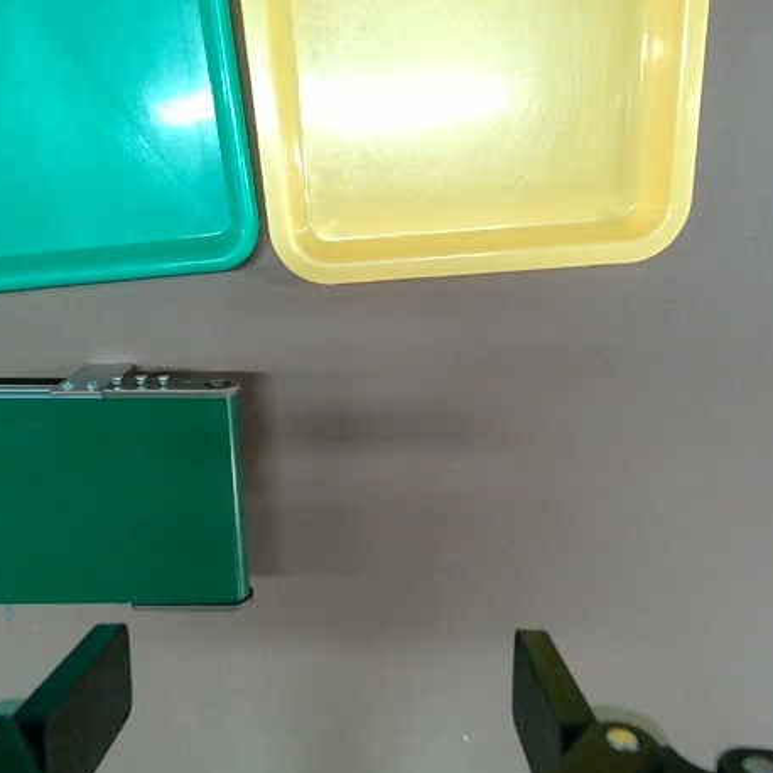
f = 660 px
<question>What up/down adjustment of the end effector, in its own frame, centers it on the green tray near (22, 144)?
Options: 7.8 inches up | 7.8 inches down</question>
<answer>7.8 inches up</answer>
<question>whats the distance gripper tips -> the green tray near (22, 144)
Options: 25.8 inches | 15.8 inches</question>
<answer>15.8 inches</answer>
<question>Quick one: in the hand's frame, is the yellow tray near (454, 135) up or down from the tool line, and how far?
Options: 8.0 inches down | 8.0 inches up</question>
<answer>8.0 inches up</answer>
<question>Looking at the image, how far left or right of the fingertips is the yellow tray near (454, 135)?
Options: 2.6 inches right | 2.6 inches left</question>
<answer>2.6 inches right</answer>
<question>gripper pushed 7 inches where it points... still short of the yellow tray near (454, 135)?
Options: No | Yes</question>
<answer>Yes</answer>
